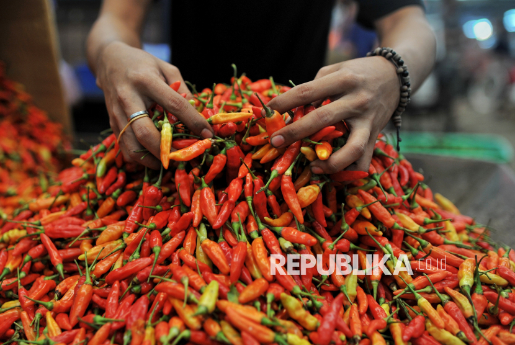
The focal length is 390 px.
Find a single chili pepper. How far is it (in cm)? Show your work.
Location: (81, 298)
Opposite edges: (73, 326), (87, 253)
Span in pixels = √((87 − 73)² + (326 − 253)²) = 74 px
Actual span ≈ 5.0 cm
Distance = focal length × actual span ÷ span in pixels = 390 × 5.0 ÷ 74 = 26.4 cm
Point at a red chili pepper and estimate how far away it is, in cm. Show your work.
Location: (291, 194)
Opposite edges: (286, 170), (300, 223)
Span in pixels = √((300 − 286)² + (223 − 170)²) = 55 px
Actual span ≈ 3.8 cm
Distance = focal length × actual span ÷ span in pixels = 390 × 3.8 ÷ 55 = 26.9 cm
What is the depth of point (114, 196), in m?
0.327
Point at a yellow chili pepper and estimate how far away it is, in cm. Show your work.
Location: (165, 141)
Opposite edges: (165, 115), (165, 168)
Span in pixels = 168 − 115 = 53 px
Actual span ≈ 3.8 cm
Distance = focal length × actual span ÷ span in pixels = 390 × 3.8 ÷ 53 = 28.0 cm
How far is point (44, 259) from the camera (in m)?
0.317
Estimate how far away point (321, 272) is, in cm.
27.8
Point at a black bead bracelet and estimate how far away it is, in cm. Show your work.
Location: (403, 82)
Opposite edges: (390, 48), (399, 149)
Span in pixels = √((399 − 390)² + (149 − 48)²) = 101 px
Actual span ≈ 8.2 cm
Distance = focal length × actual span ÷ span in pixels = 390 × 8.2 ÷ 101 = 31.7 cm
